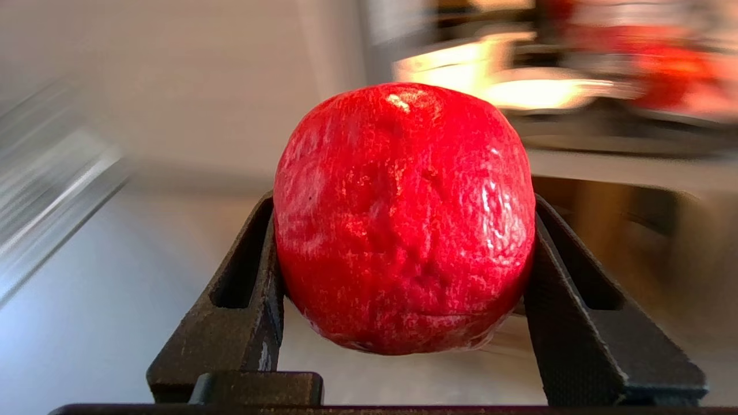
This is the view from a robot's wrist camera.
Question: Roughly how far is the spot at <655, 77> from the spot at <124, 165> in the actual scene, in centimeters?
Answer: It comes to 72.4 centimeters.

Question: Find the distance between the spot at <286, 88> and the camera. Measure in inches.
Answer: Looks like 14.2 inches.

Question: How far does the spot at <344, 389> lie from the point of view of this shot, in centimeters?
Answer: Roughly 106.0 centimeters from the viewpoint.

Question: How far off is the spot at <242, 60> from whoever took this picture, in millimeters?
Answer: Maybe 349 millimeters.

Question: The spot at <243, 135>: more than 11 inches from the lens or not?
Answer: Yep

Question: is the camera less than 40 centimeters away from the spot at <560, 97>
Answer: Nope

